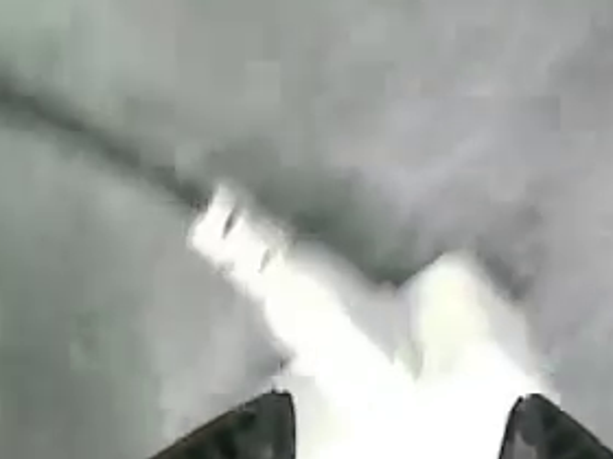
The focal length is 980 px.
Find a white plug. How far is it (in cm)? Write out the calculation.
Position in the image: (406, 379)
Opposite edges: (279, 374), (506, 300)
Apparent size = sqrt((506 - 279)^2 + (374 - 300)^2) = 239 px
Physical size: about 4.1 cm
Depth = focal length * physical size / apparent size = 980 * 4.1 / 239 = 16.8 cm
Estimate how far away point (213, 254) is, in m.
0.155
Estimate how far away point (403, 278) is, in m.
0.164
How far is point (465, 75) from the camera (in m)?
0.146
